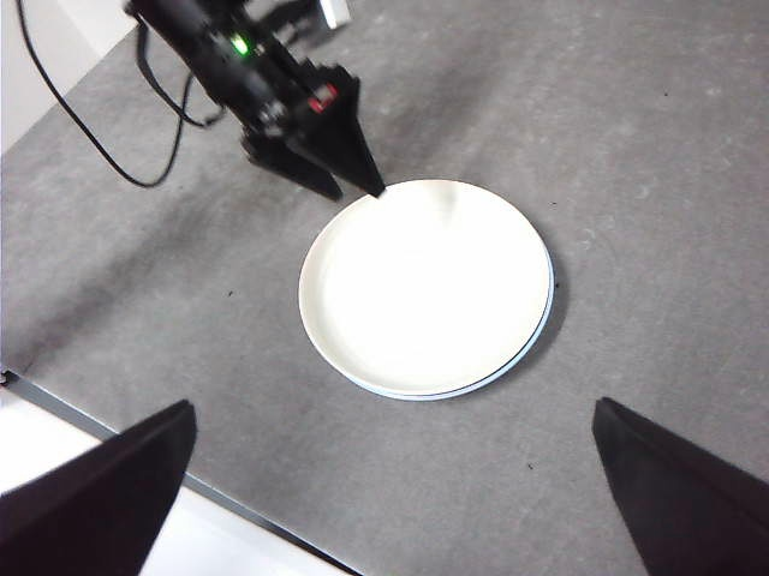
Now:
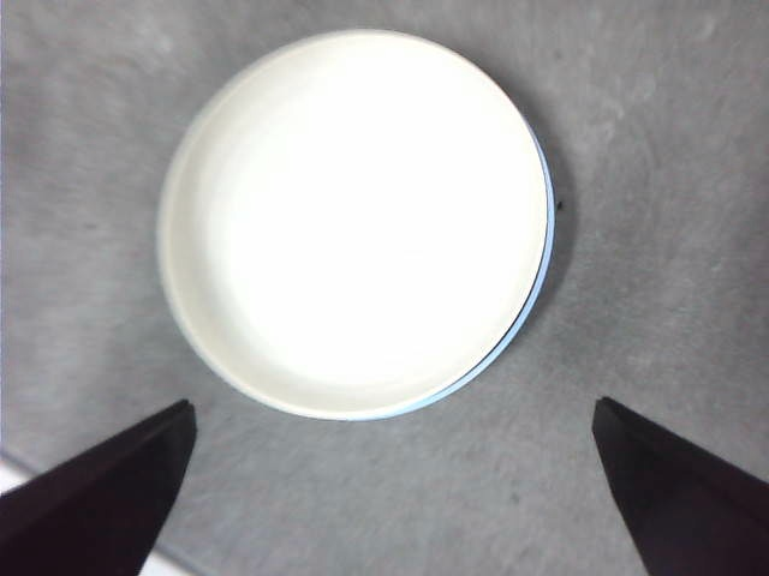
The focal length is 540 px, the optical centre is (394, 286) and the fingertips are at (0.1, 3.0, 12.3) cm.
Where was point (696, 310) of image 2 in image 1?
[647, 346]
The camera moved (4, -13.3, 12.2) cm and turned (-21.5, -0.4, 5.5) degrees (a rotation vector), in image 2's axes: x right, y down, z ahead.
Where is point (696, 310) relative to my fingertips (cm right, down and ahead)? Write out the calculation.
Match in image 1: (647, 346)
Lens distortion: small
Corrected for the turn = (647, 346) rotated by (21.5, 0.4, -5.5) degrees = (656, 113)
Disparity in y = 113 - 310 = -197 px
Pixels from centre = 113 - 286 = -173 px
Depth = (focal length · move down - pixels from centre · move ahead) / disparity = (540 · (-13.3) - (-173) · 12.2) / (-197) = (-7182 - (-2110.6)) / (-197) = -5071.4 / (-197) = 25.7 cm
Right of the camera = (x - centre x) · depth / focal length = (696 - 394) · 25.7 / 540 = 14.4 cm
Down from the camera = (y - centre y) · depth / focal length = (310 - 286) · 25.7 / 540 = 1.1 cm
Offset = (right, down, depth) - fingertips = (14.4, 1.1, 25.7) - (0.1, 3.0, 12.3) = (14.3, -1.9, 13.4) cm
Would closing now pinch that exact spot? no
